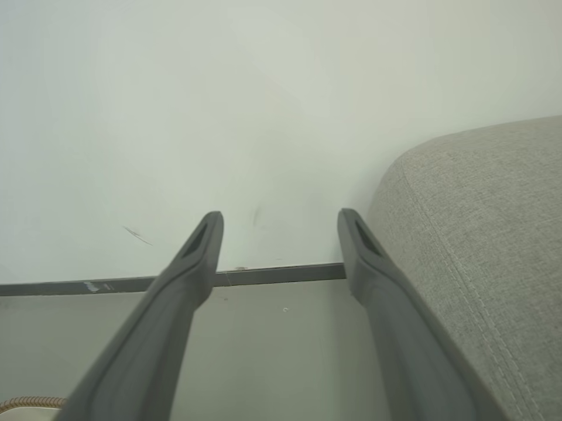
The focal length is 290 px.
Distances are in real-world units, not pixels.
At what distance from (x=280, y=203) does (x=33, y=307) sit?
70.0 centimetres

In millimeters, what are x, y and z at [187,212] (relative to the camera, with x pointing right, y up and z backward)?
(-166, -3, -511)

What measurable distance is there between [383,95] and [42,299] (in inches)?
34.86

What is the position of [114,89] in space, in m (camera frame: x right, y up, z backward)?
(-0.223, 0.163, -0.376)

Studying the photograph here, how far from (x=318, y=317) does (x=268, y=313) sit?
95mm

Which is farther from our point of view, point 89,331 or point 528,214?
point 89,331

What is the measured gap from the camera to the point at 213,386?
1.561 ft

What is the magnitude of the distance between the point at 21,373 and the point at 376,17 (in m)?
0.857

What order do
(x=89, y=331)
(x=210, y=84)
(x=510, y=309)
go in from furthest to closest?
1. (x=89, y=331)
2. (x=210, y=84)
3. (x=510, y=309)

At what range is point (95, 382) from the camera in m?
0.053

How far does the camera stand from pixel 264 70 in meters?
0.353

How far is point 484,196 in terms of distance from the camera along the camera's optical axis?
22.5cm

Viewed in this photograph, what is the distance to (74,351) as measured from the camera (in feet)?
1.860

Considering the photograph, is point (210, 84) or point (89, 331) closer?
point (210, 84)

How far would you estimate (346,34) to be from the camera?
0.324m

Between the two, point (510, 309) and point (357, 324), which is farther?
point (357, 324)

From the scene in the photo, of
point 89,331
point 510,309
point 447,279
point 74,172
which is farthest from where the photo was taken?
point 89,331

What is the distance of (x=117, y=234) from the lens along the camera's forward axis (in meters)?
0.559

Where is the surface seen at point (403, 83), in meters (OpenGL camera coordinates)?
(0.146, 0.152, -0.354)

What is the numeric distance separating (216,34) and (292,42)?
0.088 m

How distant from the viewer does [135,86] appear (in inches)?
14.65

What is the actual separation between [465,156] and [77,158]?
0.528 m

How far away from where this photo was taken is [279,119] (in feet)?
1.284
